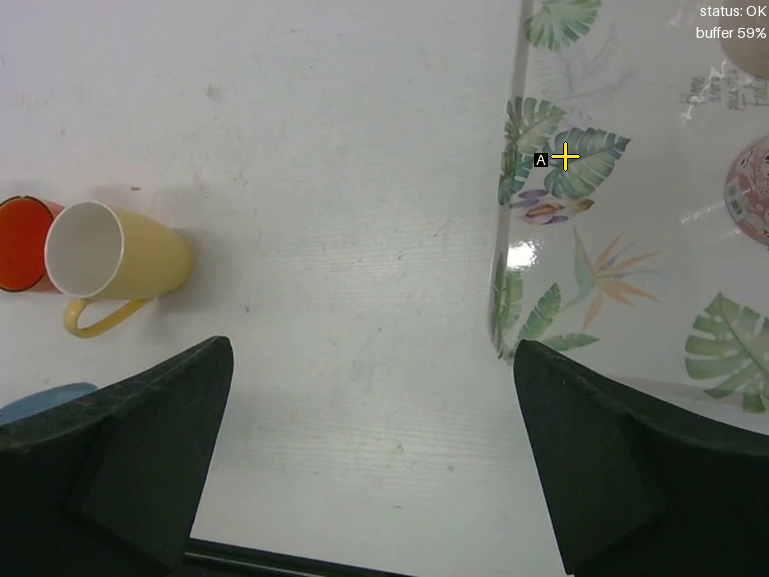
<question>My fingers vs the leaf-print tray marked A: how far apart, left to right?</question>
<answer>Right: 15.0 cm.</answer>
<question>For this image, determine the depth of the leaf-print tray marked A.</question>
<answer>Around 37.7 cm.</answer>
